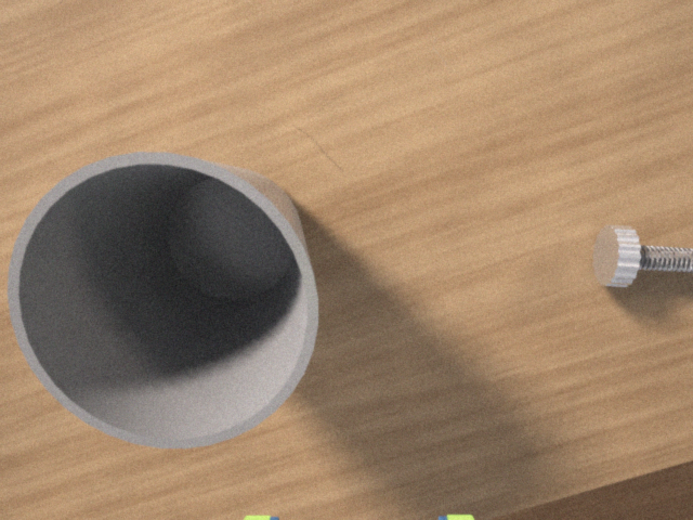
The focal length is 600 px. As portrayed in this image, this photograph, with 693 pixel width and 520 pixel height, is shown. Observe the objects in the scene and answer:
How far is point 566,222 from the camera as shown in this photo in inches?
9.57

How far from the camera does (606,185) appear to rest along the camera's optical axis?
23.9 cm

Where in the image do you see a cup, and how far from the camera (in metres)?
(165, 298), 0.228 metres

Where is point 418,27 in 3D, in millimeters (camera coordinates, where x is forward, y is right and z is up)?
(226, 27, 87)

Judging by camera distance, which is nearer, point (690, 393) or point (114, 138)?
point (114, 138)

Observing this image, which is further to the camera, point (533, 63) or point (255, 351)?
point (533, 63)

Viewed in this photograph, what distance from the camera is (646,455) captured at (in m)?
0.268

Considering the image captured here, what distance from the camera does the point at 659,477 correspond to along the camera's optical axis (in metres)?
1.182

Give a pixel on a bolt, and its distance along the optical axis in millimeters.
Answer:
(629, 257), 222 millimeters

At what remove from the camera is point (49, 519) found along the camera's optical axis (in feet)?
0.923

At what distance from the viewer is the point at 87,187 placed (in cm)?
15.8

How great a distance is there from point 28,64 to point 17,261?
0.375 feet

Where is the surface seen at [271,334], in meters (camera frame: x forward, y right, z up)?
(0.205, -0.026, -0.025)

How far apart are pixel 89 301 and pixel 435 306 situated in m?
0.135

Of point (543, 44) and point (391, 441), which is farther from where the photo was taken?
point (391, 441)

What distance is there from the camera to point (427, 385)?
0.261 metres

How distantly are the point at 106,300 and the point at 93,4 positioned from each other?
0.114 m

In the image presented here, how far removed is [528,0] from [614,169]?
73 millimetres

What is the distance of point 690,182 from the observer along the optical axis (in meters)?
0.238
